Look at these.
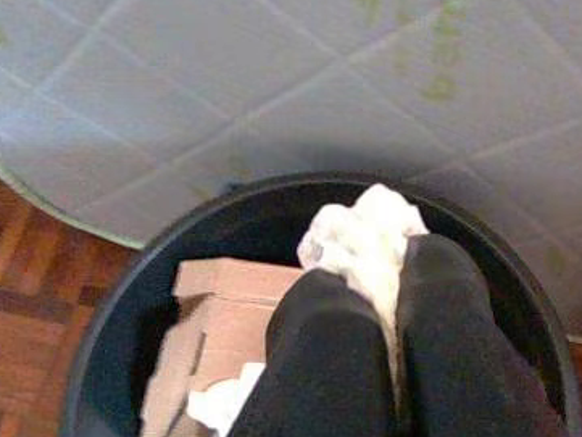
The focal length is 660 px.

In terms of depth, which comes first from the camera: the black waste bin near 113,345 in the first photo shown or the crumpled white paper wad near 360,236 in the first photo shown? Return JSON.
{"answer": "crumpled white paper wad"}

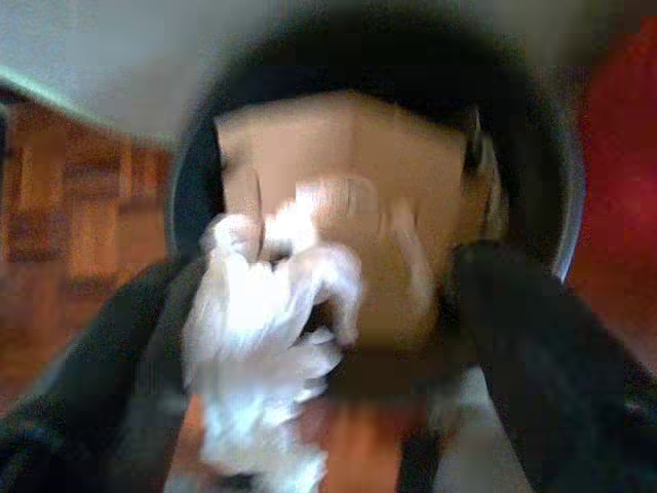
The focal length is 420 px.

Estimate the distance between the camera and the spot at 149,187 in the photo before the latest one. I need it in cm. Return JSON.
{"answer_cm": 59.7}

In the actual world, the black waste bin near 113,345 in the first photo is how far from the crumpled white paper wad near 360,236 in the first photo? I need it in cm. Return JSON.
{"answer_cm": 36.1}

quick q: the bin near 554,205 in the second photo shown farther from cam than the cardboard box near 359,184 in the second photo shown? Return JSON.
{"answer": false}

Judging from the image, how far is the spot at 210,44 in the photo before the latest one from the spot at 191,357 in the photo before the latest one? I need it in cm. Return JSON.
{"answer_cm": 21.9}

